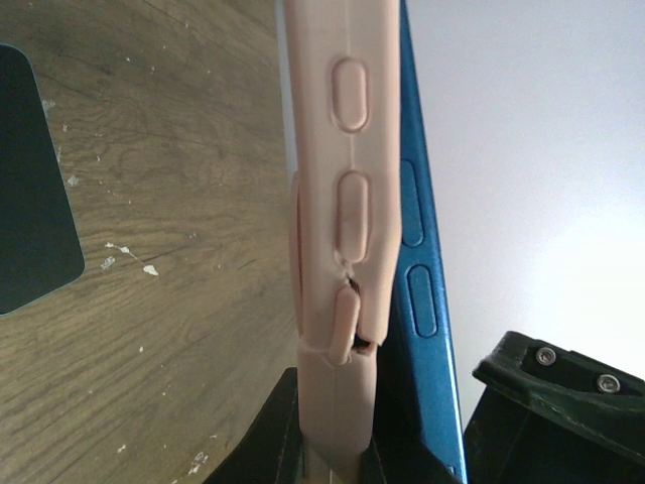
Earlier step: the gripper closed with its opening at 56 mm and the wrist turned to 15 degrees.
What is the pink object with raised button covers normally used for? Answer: It is normally used to protect a phone from knocks and scratches.
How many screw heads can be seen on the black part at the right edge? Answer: Two screw heads can be seen on it.
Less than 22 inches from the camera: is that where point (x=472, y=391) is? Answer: No.
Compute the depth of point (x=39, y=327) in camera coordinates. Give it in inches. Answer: 9.8 inches.
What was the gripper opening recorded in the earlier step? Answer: 56 mm
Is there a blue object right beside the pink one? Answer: Yes, a blue object is right beside the pink one.
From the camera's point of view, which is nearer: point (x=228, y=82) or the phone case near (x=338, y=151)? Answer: The phone case near (x=338, y=151).
